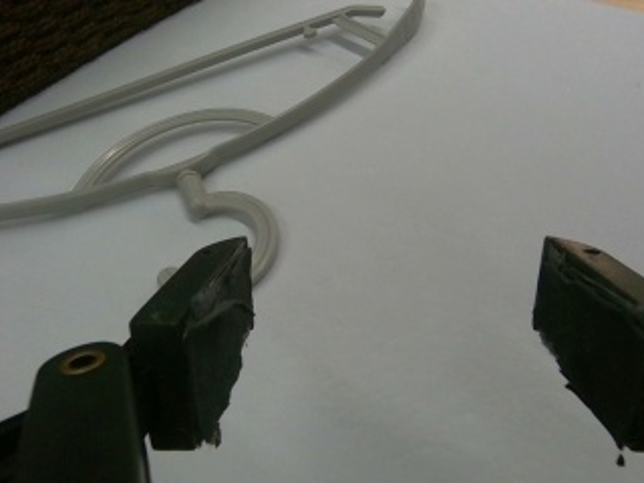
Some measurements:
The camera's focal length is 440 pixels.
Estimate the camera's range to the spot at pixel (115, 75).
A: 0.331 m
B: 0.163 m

A

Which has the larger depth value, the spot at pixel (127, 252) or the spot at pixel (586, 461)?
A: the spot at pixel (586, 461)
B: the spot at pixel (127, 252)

B

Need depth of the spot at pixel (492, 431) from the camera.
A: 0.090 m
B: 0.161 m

B

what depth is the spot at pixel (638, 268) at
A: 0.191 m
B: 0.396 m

A

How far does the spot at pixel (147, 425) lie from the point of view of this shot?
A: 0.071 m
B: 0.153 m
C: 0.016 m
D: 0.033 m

A

